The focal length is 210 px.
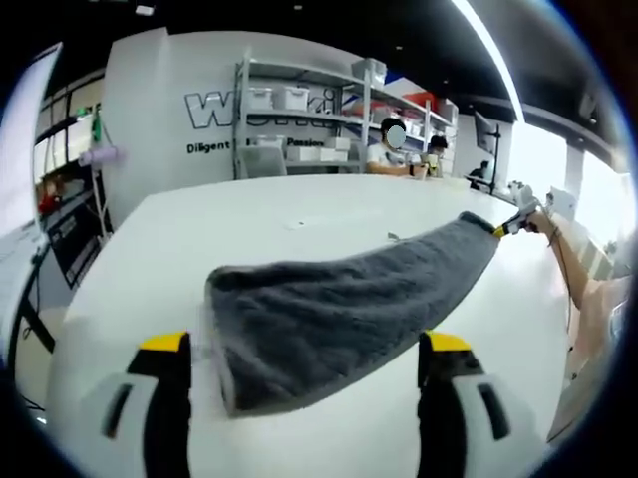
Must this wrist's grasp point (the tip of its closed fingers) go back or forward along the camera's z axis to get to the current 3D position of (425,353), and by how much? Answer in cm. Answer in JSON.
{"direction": "back", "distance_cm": 4.0}

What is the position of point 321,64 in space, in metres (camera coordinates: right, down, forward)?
(0.104, -2.511, 2.230)

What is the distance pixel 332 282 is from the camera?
0.255 metres

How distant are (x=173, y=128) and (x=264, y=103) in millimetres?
1055

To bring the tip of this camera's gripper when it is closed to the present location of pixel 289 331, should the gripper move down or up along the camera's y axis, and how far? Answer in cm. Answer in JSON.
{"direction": "down", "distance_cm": 3.7}

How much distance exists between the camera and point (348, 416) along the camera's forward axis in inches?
4.86

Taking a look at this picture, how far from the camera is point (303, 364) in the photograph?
157 mm

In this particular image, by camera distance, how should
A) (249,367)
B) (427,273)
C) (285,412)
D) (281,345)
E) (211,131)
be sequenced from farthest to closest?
1. (211,131)
2. (427,273)
3. (281,345)
4. (249,367)
5. (285,412)

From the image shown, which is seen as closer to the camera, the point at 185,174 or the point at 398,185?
the point at 398,185

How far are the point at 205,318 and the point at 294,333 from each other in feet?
0.363

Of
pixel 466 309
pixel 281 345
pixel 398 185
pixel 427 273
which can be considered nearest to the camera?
pixel 281 345

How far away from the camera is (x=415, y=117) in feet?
11.295

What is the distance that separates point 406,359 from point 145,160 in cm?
257.2

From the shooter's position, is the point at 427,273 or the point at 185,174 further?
the point at 185,174

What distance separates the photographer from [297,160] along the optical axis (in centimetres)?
219.7

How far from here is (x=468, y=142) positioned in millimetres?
4084

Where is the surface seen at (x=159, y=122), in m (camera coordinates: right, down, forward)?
(-1.675, -1.259, 1.537)

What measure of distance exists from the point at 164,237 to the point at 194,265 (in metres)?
0.160

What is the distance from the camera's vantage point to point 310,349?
0.561 feet

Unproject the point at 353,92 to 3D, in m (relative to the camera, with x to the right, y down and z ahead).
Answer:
(0.598, -2.253, 2.596)

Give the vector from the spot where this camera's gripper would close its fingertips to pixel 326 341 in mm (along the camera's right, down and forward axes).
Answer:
(14, 44, 56)

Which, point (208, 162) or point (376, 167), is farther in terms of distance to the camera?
point (208, 162)

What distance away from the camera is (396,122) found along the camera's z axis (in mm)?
1514

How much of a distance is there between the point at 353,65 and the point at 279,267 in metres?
3.336

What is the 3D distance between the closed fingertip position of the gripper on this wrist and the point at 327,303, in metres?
0.104

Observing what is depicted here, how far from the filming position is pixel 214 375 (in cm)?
14.7

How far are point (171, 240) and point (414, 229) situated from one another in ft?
1.808
